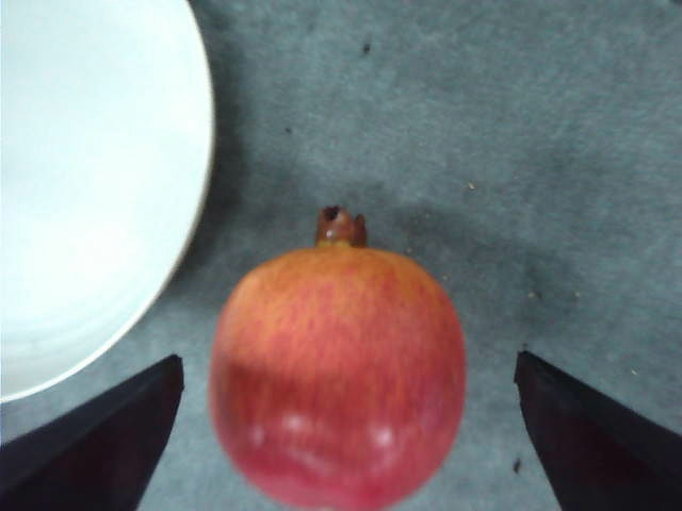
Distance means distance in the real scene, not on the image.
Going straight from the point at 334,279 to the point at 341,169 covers 2.9 inches.
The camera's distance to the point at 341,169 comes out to 7.4 inches.
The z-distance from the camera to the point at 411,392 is 4.6 inches.
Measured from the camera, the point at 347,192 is 7.4 inches away.
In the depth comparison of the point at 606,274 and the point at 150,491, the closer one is the point at 150,491.
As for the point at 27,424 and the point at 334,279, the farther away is the point at 27,424.
